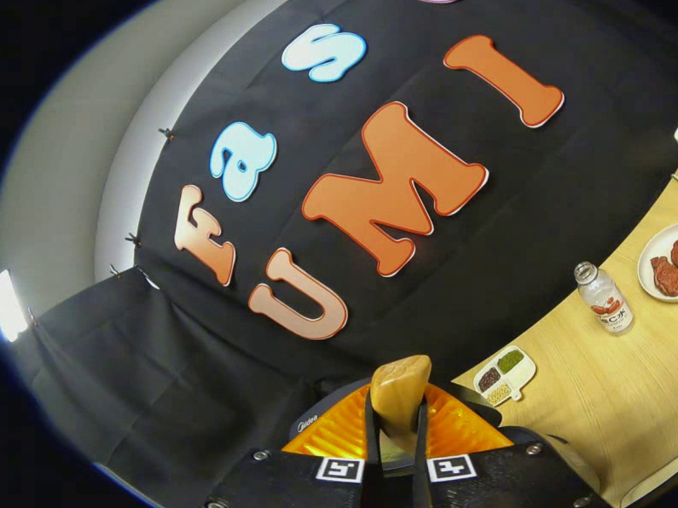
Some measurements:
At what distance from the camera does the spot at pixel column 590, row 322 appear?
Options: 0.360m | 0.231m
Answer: 0.360m
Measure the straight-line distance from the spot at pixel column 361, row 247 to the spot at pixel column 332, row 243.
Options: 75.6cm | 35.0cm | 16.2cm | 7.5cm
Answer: 7.5cm
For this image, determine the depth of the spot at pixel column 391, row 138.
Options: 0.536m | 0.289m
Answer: 0.536m
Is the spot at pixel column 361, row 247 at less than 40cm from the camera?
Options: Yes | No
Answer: No
